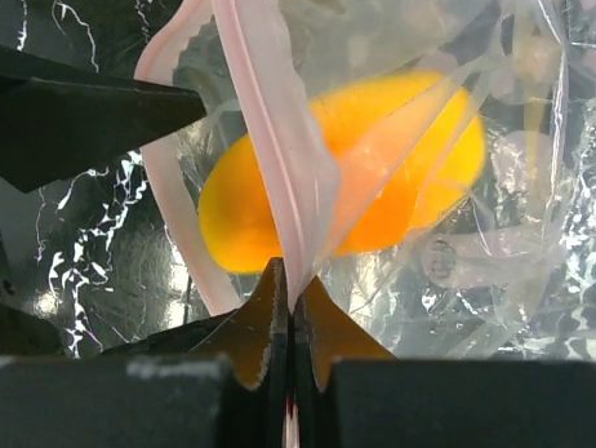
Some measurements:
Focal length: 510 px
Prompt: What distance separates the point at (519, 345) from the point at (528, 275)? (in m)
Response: It's about 0.048 m.

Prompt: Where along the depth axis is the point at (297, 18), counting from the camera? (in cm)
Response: I'd estimate 30.1 cm.

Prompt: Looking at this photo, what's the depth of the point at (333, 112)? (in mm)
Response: The camera is 200 mm from the point at (333, 112).

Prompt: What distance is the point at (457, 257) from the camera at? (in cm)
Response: 32.9 cm.

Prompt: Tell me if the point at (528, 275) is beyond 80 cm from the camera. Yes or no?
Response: No.

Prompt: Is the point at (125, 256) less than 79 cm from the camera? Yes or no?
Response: Yes.

